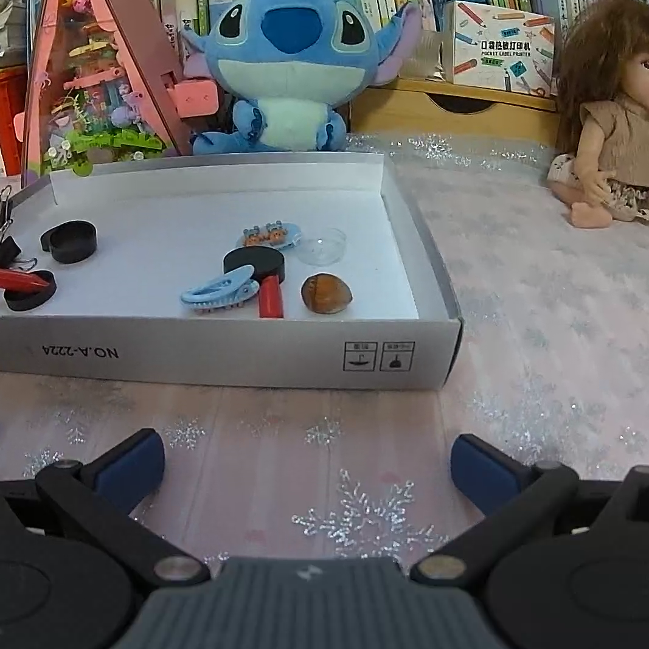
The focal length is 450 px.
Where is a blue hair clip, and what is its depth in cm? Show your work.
Location: (233, 289)
Opposite edges: (189, 308), (254, 279)
Size in pixels = √((254 − 189)² + (308 − 279)²) = 71 px
Physical size ≈ 3.5 cm
Depth = focal length × physical size / size in pixels = 450 × 3.5 / 71 = 22.2 cm
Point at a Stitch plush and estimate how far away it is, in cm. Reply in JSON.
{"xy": [291, 47], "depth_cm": 30.4}
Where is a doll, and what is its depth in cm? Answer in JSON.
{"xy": [636, 93], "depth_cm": 29.6}
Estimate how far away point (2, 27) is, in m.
0.333
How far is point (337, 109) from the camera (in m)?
0.427
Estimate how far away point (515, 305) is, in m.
0.233
